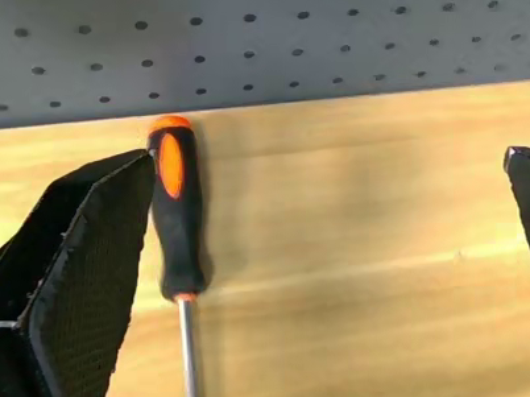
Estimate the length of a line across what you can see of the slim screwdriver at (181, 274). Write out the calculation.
Actual size ≈ 1.7 cm
Endpoints: (162, 276), (201, 273)
Size in pixels = sqrt((201 - 162)^2 + (276 - 273)^2) = 39 px
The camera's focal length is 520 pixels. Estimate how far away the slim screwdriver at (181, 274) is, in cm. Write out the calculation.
Distance = focal length * actual size / size in pixels = 520 * 1.7 / 39 = 22.7 cm
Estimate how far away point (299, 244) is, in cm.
23.7
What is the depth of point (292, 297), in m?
0.22
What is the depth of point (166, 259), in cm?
22.5
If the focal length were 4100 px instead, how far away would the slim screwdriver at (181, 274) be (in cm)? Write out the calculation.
Distance = focal length * actual size / size in pixels = 4100 * 1.7 / 39 = 178.7 cm
